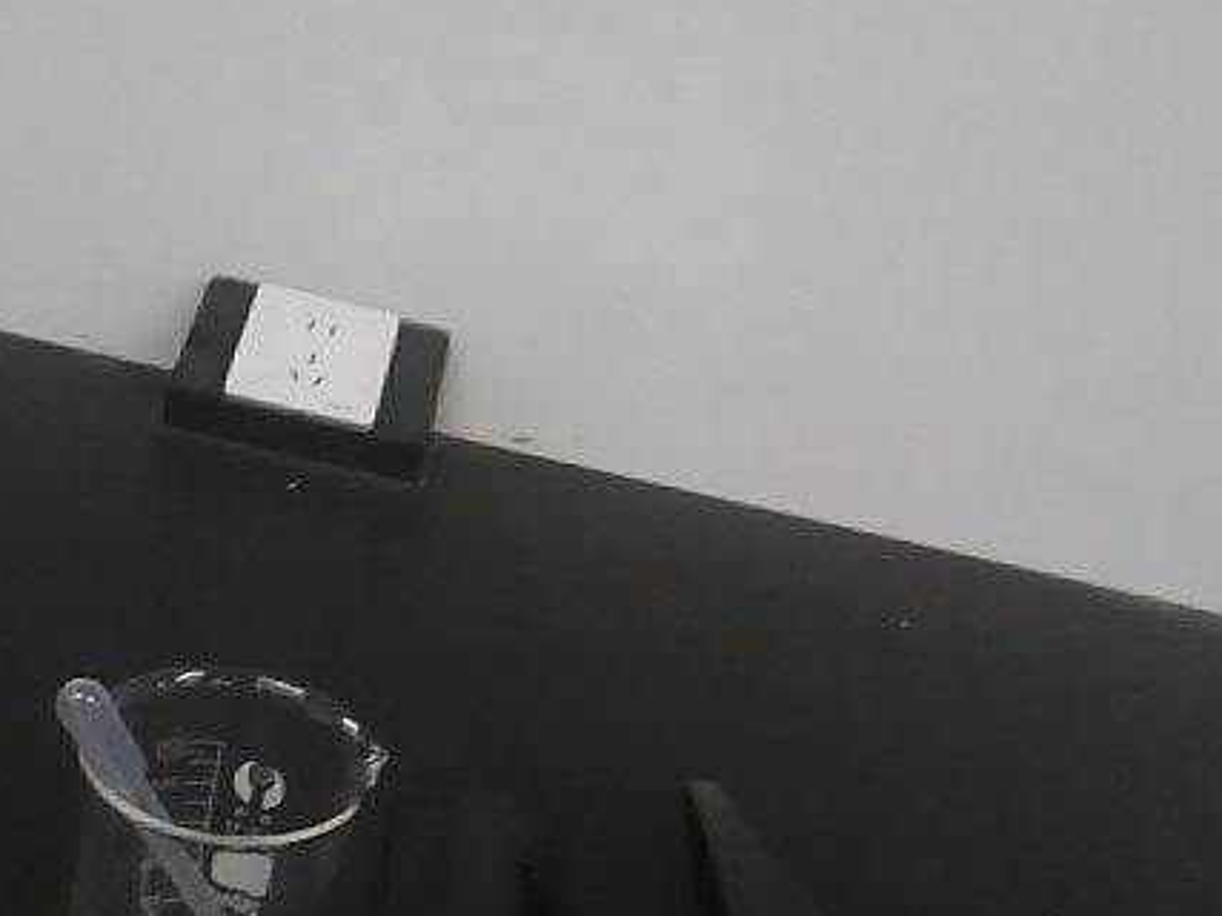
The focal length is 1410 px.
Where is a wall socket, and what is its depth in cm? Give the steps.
Location: (313, 353)
Edges: (241, 338), (385, 374)
Apparent size = sqrt((385 - 241)^2 + (374 - 338)^2) = 148 px
True size: about 8.6 cm
Distance from the camera = focal length * true size / apparent size = 1410 * 8.6 / 148 = 81.9 cm
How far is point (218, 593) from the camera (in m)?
0.642
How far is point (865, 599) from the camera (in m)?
0.809
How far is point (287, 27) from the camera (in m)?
0.798
